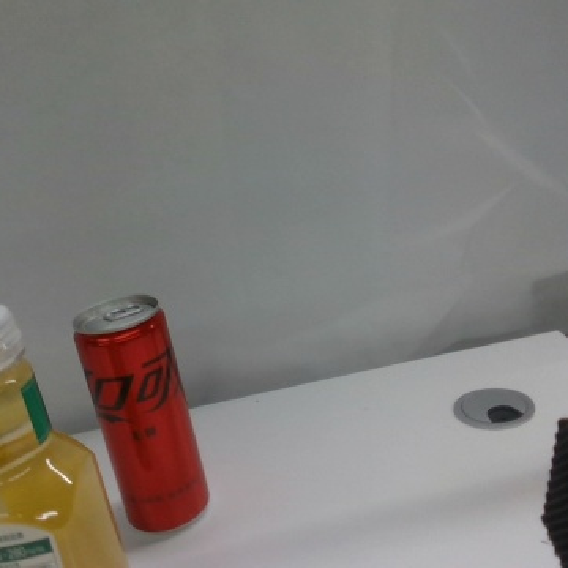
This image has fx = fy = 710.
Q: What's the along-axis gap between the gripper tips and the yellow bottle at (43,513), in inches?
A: ~5.4 inches.
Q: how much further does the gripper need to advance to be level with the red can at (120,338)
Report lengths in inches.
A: ~10.9 inches.
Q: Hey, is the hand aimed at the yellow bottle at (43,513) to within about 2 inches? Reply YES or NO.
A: NO.
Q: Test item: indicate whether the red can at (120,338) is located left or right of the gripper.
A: Left.
